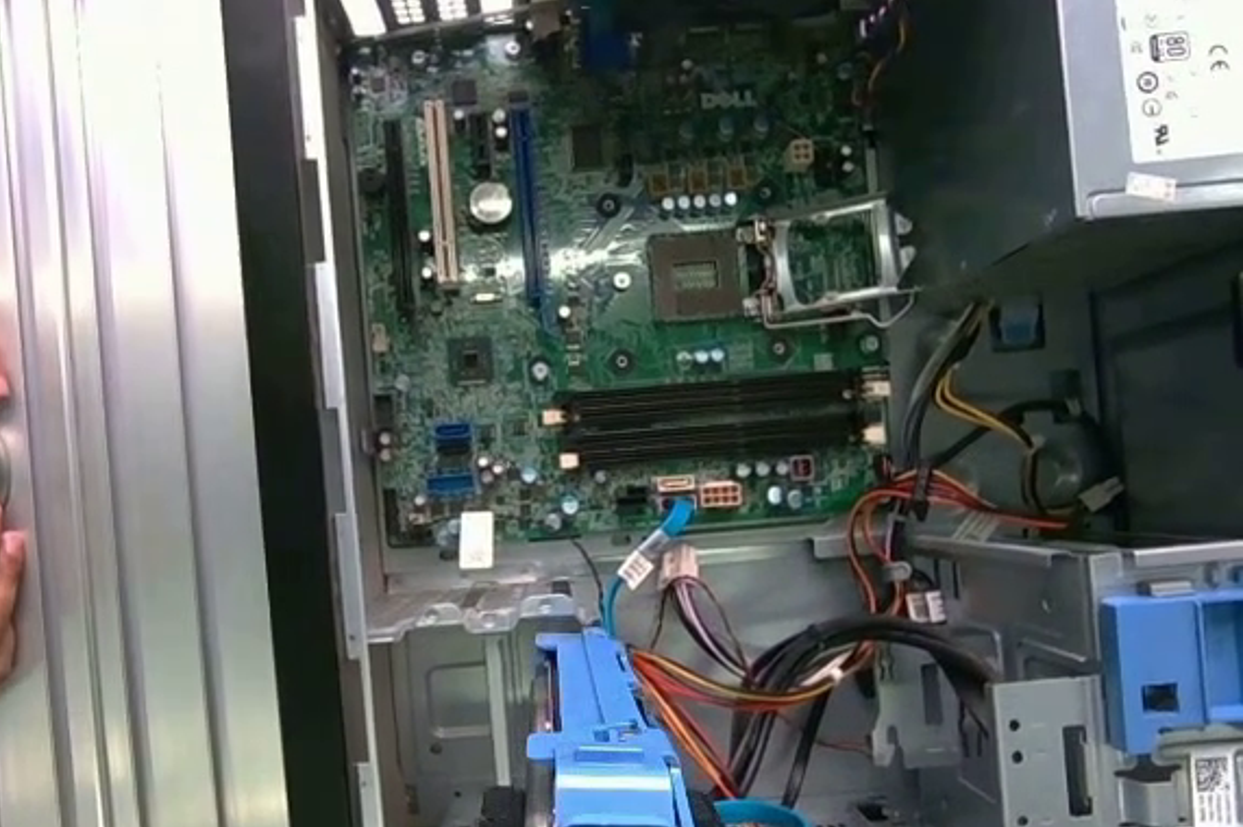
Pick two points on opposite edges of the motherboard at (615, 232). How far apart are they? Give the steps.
True size ~ 21.9 cm
Edges: (604, 72), (637, 530)
Size in pixels = sqrt((637 - 604)**2 + (530 - 72)**2) = 459 px
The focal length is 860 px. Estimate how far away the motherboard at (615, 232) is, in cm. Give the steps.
Distance = focal length * true size / size in pixels = 860 * 21.9 / 459 = 41.0 cm
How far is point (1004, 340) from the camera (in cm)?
41.6
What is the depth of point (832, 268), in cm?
40.7
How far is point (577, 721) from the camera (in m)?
0.167
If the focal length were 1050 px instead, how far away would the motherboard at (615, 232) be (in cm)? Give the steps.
Distance = focal length * true size / size in pixels = 1050 * 21.9 / 459 = 50.1 cm
